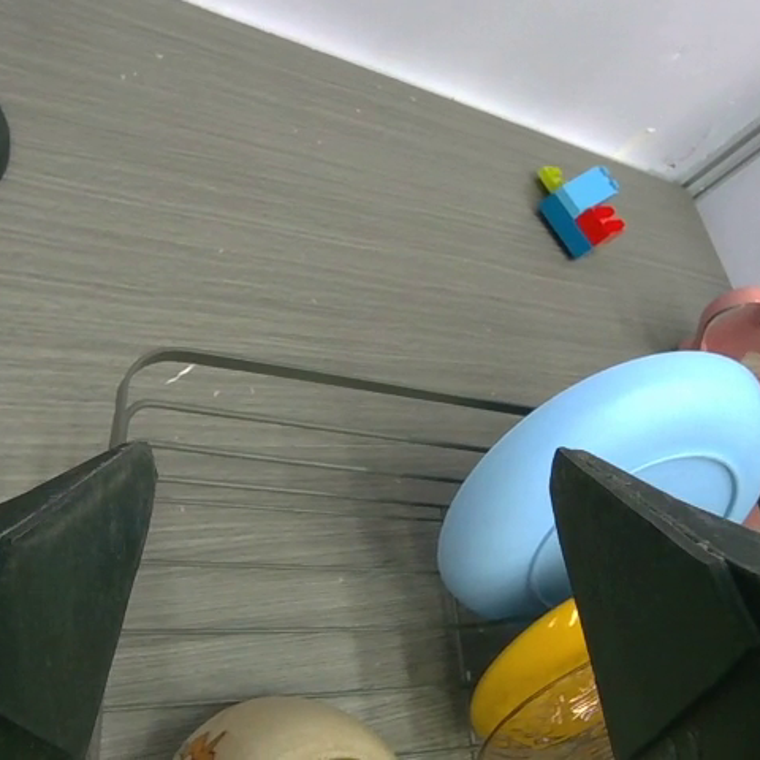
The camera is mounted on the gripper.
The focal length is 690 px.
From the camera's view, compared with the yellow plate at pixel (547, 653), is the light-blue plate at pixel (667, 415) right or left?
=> right
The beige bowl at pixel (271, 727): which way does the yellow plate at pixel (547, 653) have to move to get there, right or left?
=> left
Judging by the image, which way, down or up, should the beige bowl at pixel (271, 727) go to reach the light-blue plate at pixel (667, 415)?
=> up
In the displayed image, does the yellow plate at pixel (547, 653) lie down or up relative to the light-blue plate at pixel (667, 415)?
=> down
